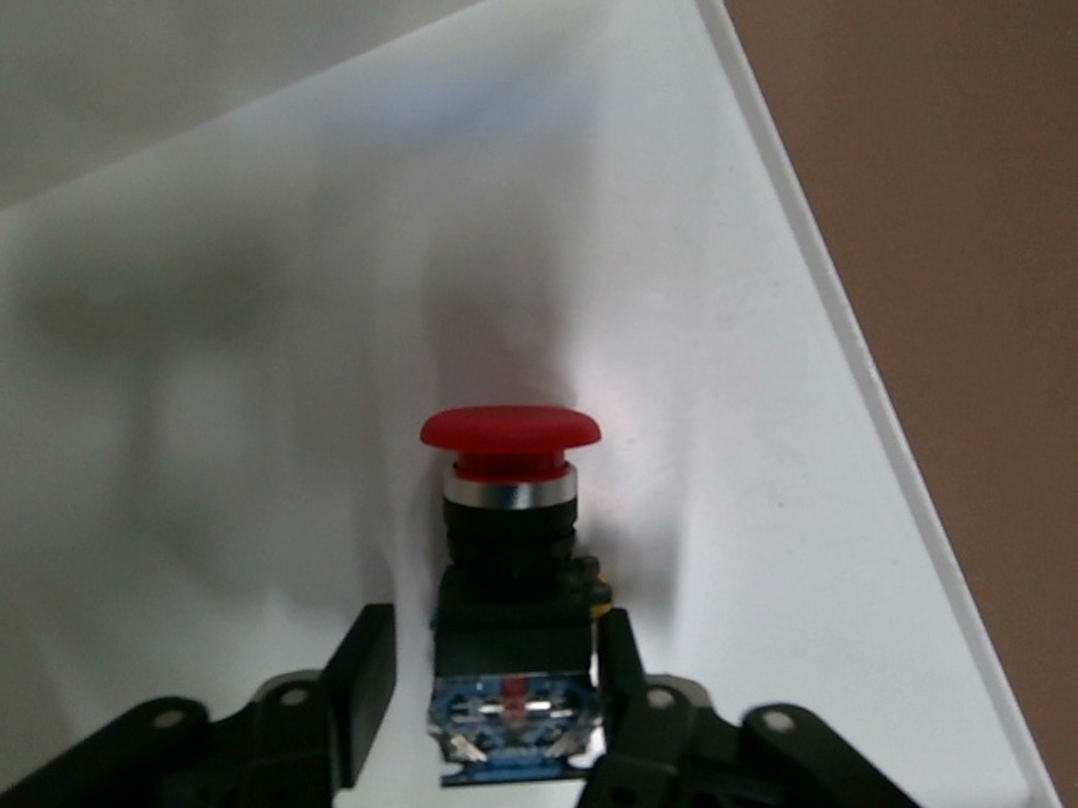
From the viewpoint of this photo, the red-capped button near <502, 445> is 5 inches away.
